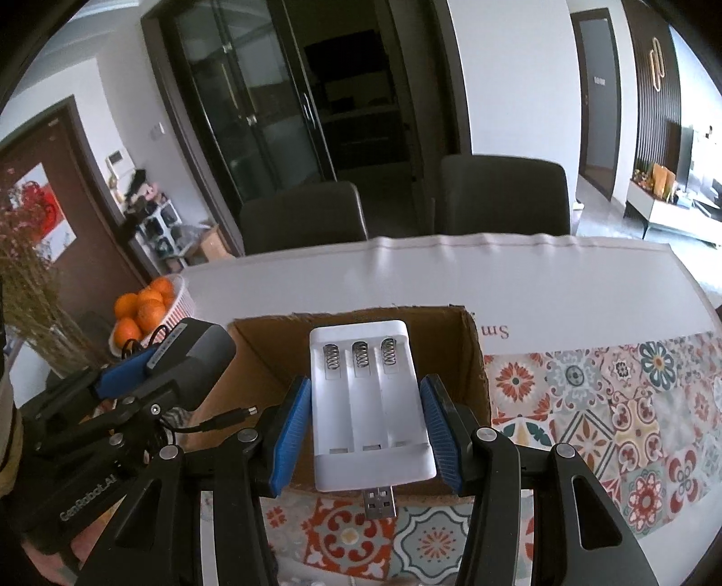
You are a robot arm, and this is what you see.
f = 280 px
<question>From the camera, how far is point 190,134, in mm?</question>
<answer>1166 mm.</answer>
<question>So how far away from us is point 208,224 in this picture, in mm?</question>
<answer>1597 mm.</answer>
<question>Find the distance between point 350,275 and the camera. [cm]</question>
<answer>52.7 cm.</answer>
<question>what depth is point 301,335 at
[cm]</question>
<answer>25.4 cm.</answer>
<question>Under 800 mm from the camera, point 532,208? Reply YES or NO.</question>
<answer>YES.</answer>
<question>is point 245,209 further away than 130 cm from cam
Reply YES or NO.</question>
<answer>NO.</answer>
